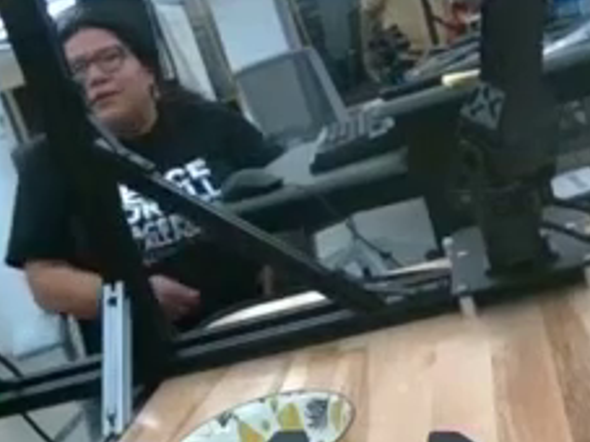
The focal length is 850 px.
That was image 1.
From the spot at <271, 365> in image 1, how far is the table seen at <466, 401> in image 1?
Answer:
roughly 0.239 metres
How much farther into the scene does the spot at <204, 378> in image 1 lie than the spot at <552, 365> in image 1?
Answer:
I'd say 0.192 metres.
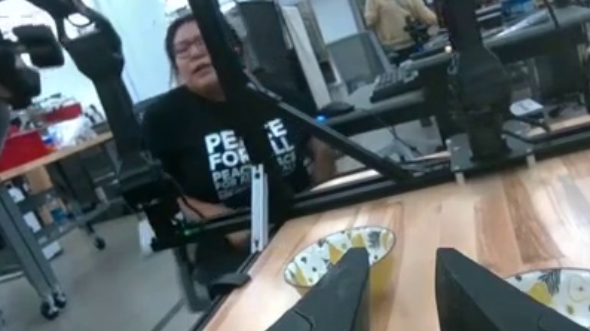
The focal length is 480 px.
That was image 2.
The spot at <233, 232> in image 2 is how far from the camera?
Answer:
About 0.867 metres from the camera.
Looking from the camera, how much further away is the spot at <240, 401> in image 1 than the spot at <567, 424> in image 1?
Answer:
Looks like 0.201 metres.
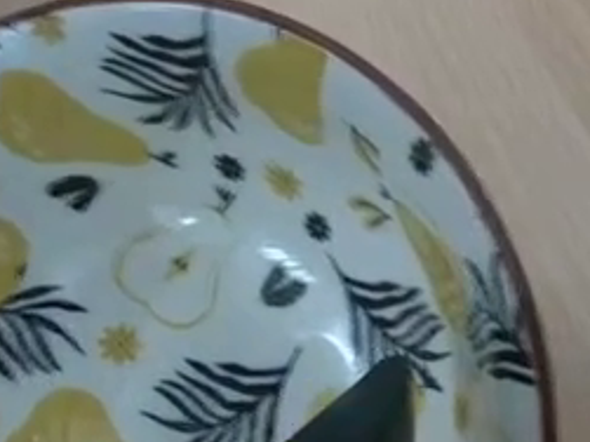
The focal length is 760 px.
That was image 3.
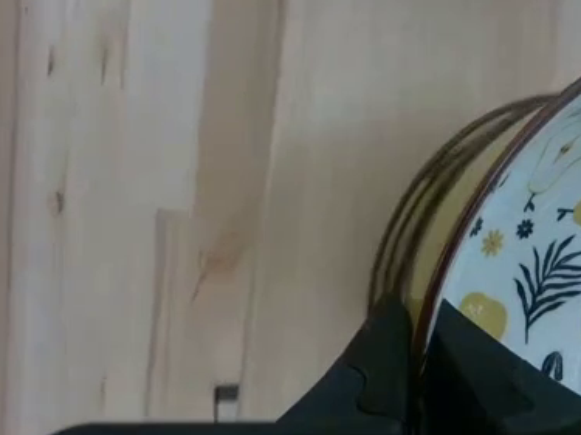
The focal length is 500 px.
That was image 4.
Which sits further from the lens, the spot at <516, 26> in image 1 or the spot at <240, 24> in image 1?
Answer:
The spot at <240, 24> in image 1, by depth.
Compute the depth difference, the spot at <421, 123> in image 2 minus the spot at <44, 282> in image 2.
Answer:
Around -2.130 metres, I think.
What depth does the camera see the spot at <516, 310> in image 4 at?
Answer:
Its depth is about 0.128 metres.
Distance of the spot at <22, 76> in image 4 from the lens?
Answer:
Roughly 0.295 metres from the viewpoint.
